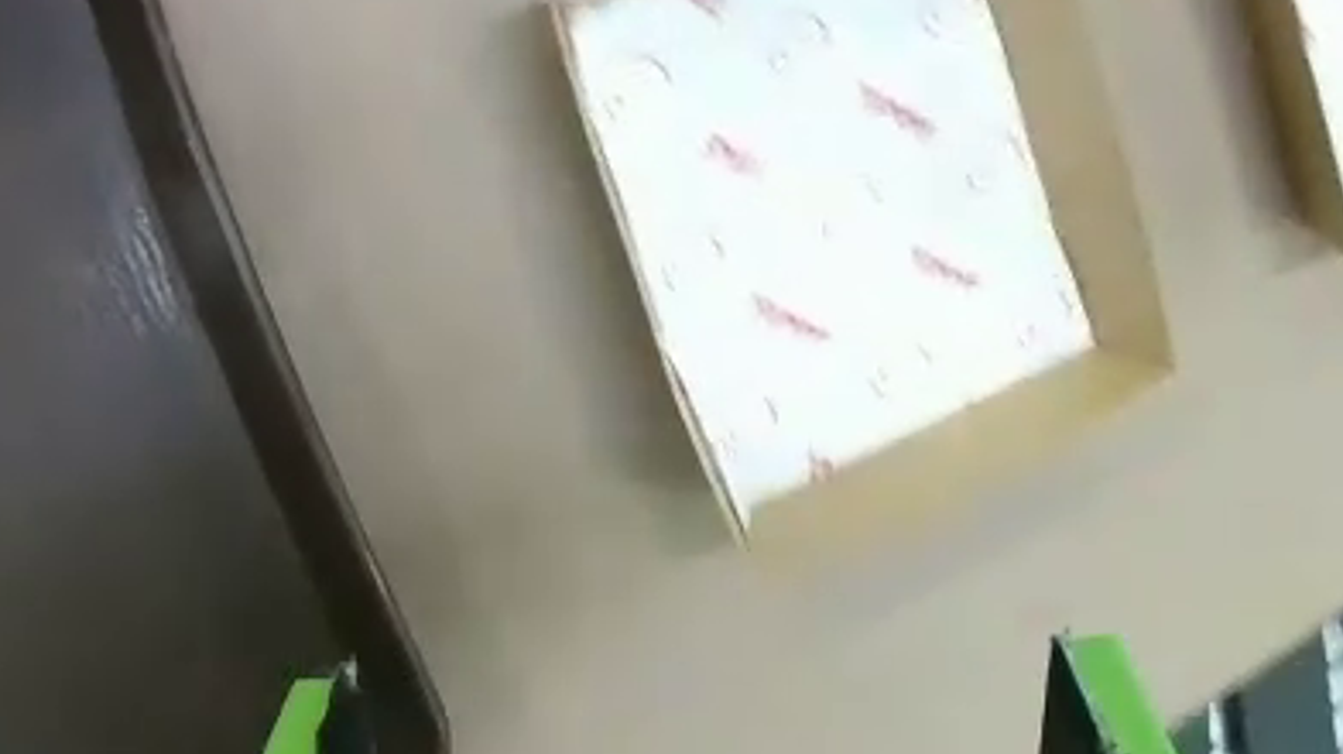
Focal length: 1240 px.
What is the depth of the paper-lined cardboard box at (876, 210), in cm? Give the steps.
Real size ≈ 13.0 cm
Edges: (640, 282), (1118, 137)
Apparent size = sqrt((1118 - 640)^2 + (282 - 137)^2) = 500 px
Distance = focal length * real size / apparent size = 1240 * 13.0 / 500 = 32.2 cm
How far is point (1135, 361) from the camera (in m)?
0.332
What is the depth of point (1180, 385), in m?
0.359
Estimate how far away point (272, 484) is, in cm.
27.7
